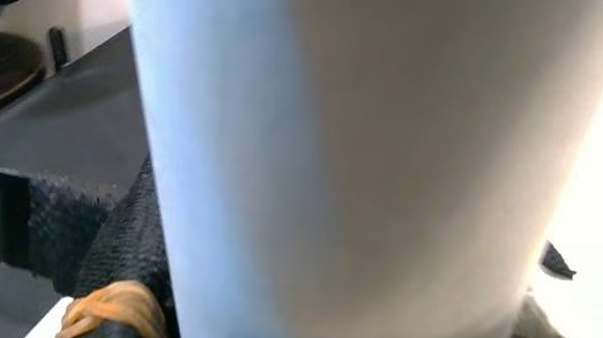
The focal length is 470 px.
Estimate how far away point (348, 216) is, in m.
0.050
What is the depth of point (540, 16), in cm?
4.1
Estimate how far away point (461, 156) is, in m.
0.046
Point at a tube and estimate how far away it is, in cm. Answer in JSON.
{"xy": [349, 94], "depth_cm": 4.4}
